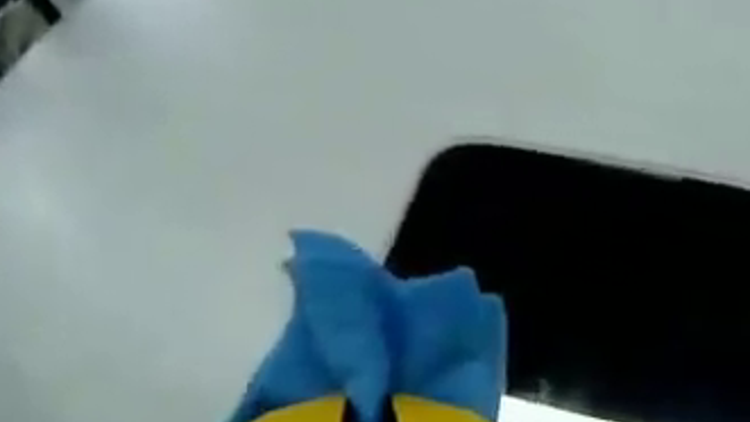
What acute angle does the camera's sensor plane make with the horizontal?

39 deg

